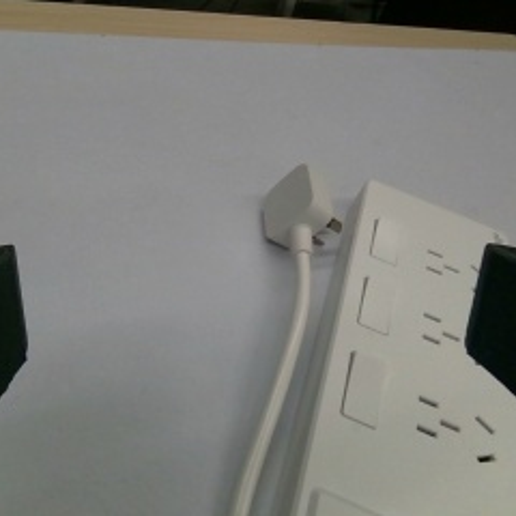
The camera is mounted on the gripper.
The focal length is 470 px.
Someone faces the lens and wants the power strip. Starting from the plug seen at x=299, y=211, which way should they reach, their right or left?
Left

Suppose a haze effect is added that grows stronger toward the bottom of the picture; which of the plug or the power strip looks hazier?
The power strip

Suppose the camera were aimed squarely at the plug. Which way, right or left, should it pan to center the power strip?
Right

